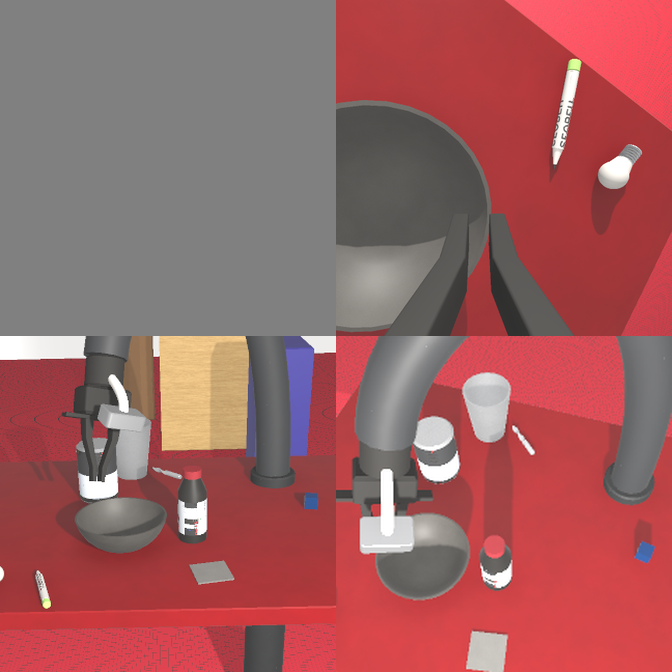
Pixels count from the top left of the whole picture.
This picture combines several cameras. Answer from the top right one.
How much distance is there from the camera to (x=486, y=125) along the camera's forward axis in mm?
226

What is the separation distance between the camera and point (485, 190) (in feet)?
0.586

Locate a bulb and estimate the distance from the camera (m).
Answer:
(619, 168), 0.254 m

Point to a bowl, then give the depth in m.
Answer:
[355,211], 0.190 m

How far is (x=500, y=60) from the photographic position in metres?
0.224

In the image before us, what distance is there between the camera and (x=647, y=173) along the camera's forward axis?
30.2cm

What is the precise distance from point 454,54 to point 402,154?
94 mm

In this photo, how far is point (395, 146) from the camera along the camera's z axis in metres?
0.190

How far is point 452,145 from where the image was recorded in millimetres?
177

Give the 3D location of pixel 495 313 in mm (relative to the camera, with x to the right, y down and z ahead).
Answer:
(-10, 144, 252)

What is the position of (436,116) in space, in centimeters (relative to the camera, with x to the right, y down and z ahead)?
(-5.8, -4.4, 20.9)

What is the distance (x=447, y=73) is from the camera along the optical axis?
20.8 cm

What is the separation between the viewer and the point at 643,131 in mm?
293

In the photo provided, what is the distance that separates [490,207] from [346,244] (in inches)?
4.63

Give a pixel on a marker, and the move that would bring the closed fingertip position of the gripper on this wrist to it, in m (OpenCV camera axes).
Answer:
(565, 108), offset (0.066, -0.079, 0.143)
